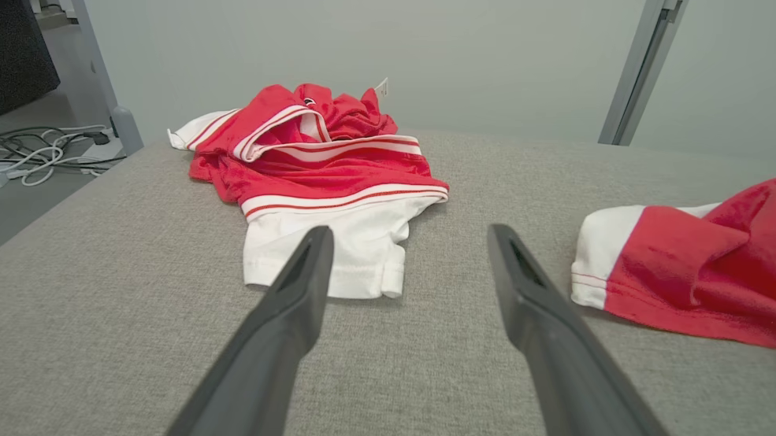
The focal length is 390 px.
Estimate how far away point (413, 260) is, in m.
0.247
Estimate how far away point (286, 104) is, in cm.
33.7
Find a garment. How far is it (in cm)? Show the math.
Pixel: (306, 158)
Edges: (246, 234), (417, 142)
Size in the image = sqrt((417 - 246)^2 + (234 - 142)^2) = 194 px
Actual size ≈ 15.9 cm
Distance = focal length * actual size / size in the image = 390 * 15.9 / 194 = 32.0 cm
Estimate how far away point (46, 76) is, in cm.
149.6
